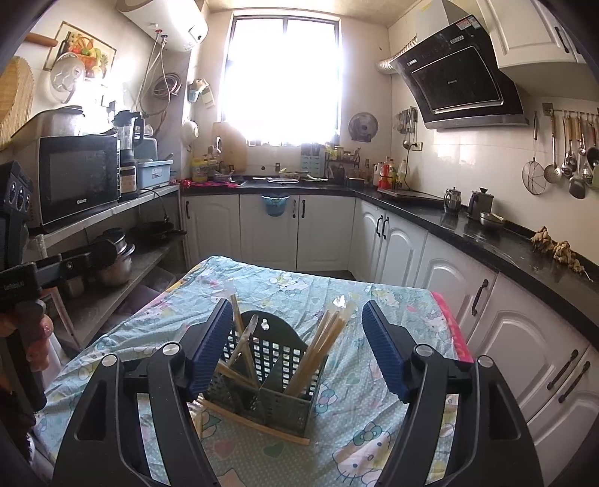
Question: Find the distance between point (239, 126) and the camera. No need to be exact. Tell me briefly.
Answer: The z-distance from the camera to point (239, 126) is 72 in.

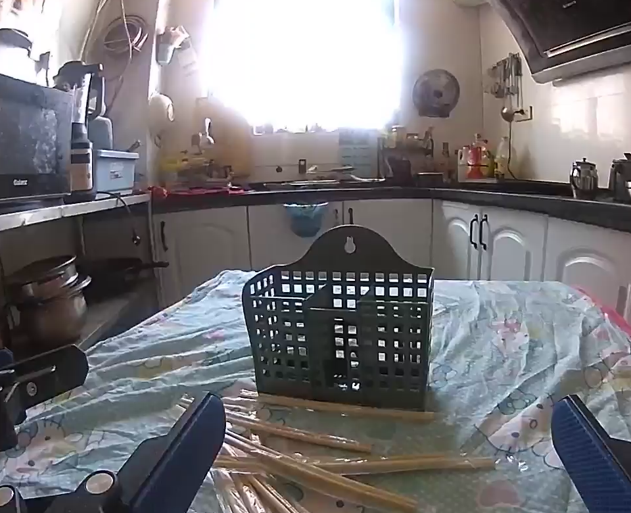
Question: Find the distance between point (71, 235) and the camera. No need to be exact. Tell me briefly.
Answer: The z-distance from the camera to point (71, 235) is 62 in.

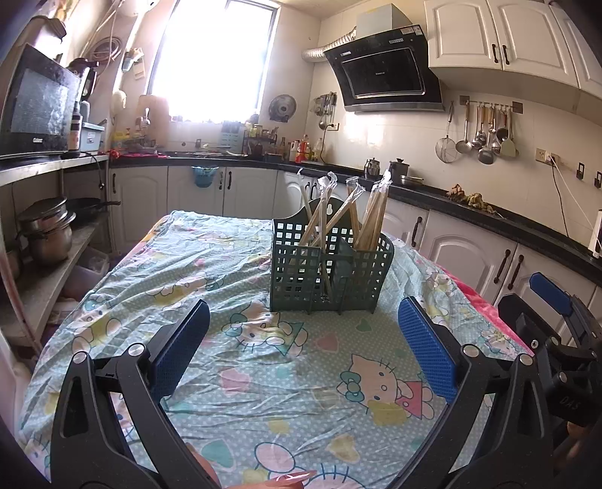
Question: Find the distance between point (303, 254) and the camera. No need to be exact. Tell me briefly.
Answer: The z-distance from the camera to point (303, 254) is 12 in.

